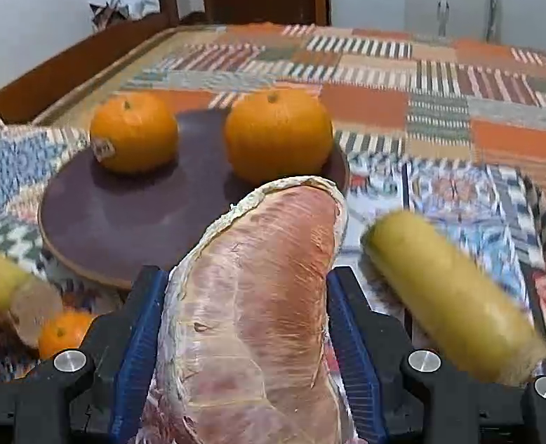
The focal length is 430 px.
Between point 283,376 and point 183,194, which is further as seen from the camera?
point 183,194

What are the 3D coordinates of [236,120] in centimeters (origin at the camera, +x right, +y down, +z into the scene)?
(-2.2, -6.0, 25.0)

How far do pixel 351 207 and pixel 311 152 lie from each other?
0.157 ft

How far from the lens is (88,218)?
0.836 feet

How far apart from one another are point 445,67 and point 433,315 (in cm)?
95.8

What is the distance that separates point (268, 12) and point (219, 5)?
358mm

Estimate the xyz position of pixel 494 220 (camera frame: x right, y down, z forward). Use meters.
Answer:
(0.140, 0.002, 0.249)

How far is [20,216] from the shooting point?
27.9 centimetres

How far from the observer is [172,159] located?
0.31 m

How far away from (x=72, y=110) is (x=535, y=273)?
36.68 inches

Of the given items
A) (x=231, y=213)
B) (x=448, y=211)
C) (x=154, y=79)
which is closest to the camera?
(x=231, y=213)

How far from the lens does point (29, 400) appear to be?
0.07 m

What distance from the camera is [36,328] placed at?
6.95 inches

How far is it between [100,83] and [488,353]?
3.484ft

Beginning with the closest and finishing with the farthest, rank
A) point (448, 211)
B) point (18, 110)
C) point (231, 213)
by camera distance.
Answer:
point (231, 213) → point (448, 211) → point (18, 110)

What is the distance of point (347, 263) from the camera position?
233mm

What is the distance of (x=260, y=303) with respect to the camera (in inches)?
4.25

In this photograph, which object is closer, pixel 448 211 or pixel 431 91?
pixel 448 211

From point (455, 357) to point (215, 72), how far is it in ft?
3.08

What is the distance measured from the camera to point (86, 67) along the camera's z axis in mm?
981

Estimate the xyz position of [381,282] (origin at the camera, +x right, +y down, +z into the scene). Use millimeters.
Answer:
(56, 32, 220)

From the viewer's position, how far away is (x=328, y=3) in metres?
1.93

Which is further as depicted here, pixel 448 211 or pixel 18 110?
pixel 18 110
